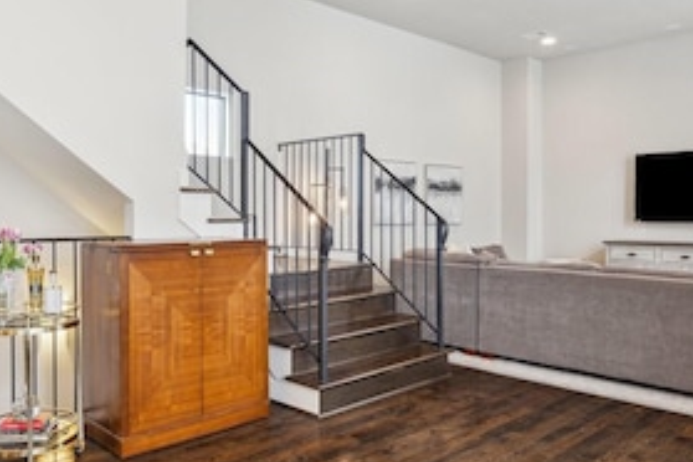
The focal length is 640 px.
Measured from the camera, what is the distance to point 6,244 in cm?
329

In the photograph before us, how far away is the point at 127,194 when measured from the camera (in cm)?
379

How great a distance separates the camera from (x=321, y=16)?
7.07 m

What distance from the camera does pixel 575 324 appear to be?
5.03 metres

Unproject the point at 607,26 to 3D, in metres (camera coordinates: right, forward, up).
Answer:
(3.11, 7.79, 2.46)

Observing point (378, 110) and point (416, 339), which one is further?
point (378, 110)

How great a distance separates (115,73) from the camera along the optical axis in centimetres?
373

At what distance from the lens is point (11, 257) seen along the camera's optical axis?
3275 mm

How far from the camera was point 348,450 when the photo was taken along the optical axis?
3.52m

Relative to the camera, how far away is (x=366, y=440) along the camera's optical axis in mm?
3672

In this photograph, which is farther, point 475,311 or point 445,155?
point 445,155

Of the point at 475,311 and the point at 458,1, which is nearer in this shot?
the point at 475,311

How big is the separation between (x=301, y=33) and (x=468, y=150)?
3.22 meters

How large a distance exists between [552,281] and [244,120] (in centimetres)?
273

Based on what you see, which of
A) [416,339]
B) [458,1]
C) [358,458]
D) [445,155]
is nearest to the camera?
[358,458]

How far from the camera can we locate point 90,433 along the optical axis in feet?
12.1

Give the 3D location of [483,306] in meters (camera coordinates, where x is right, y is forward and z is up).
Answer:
(1.17, 5.60, -0.65)

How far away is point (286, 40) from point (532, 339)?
384 centimetres

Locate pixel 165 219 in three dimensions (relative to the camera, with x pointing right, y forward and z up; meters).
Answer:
(-1.13, 3.97, 0.07)

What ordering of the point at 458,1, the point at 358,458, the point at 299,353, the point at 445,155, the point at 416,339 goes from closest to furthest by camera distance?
the point at 358,458, the point at 299,353, the point at 416,339, the point at 458,1, the point at 445,155

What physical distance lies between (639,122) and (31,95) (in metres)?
7.68

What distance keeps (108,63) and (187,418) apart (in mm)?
2105

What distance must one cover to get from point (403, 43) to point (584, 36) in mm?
2309
